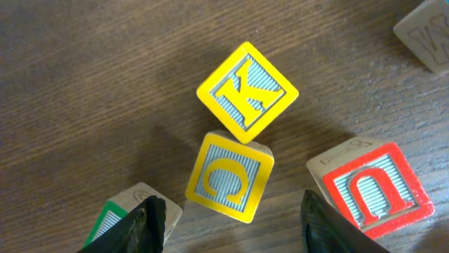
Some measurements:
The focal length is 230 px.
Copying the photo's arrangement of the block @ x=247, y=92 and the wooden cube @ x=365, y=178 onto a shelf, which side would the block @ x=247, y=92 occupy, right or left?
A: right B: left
B: left
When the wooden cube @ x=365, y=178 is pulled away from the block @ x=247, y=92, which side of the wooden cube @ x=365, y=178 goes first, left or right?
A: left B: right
B: right
